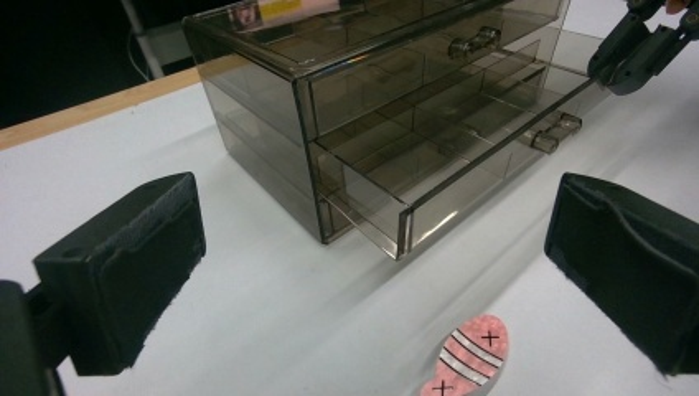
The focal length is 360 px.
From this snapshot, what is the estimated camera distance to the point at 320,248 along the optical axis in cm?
20.9

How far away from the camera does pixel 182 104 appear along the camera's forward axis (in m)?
0.356

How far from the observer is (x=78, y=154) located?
0.303 meters

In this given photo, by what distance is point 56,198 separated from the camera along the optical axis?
10.26 inches

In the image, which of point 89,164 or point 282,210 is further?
point 89,164

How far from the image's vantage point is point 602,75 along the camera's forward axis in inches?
9.05

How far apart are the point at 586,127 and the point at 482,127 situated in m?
0.097

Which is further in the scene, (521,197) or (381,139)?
(521,197)

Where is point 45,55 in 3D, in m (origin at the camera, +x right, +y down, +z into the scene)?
(-1.125, -0.528, 1.318)

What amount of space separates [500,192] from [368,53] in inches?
5.17

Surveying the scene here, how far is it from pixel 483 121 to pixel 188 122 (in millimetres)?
256

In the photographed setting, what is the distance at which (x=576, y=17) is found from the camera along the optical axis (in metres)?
0.462

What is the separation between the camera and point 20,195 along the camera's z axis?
26.7 centimetres

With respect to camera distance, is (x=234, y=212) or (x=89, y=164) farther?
(x=89, y=164)

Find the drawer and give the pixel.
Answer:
(460,165)

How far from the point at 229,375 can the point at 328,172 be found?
0.338 feet

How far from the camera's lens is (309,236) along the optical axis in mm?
216

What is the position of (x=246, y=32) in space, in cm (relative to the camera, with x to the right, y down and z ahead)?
(-6.4, -10.5, 22.5)
